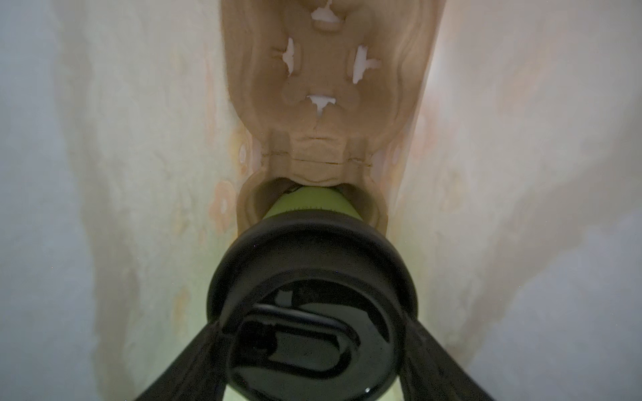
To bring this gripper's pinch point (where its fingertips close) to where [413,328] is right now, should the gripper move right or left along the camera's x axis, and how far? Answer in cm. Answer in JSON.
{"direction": "right", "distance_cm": 3.4}

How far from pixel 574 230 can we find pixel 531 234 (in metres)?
0.033

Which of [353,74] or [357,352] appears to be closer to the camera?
[357,352]

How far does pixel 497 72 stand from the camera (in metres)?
0.152

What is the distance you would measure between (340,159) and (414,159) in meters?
0.067

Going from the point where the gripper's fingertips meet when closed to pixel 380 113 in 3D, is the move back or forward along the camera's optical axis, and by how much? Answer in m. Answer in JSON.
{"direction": "forward", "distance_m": 0.051}

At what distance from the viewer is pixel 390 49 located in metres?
0.137

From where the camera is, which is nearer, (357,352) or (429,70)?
(357,352)

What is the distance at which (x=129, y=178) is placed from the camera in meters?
0.181

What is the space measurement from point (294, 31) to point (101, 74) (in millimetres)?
141

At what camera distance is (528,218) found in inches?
7.25

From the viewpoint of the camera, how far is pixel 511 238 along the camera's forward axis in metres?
0.190

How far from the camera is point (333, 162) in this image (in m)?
0.145

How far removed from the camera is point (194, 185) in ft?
0.598

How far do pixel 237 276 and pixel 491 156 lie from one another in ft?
0.634

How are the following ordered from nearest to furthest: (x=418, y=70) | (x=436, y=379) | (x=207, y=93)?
(x=436, y=379)
(x=418, y=70)
(x=207, y=93)

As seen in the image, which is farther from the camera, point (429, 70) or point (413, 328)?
point (429, 70)

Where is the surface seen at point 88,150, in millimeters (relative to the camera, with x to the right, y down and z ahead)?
(-175, -31, 175)

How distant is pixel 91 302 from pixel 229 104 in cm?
21.0

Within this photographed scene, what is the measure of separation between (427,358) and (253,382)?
0.059 meters

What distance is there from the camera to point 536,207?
181mm

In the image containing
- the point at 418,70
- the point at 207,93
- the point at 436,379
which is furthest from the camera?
the point at 207,93

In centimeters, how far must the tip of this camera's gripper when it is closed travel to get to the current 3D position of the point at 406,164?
13.1

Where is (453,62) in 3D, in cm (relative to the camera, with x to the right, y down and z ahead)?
(9.4, -8.0, 14.9)

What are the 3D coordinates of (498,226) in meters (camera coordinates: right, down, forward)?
(0.154, 0.026, 0.187)

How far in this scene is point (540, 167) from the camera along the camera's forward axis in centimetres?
17.2

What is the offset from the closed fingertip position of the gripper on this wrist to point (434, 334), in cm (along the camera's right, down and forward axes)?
(12.1, 8.1, 12.9)
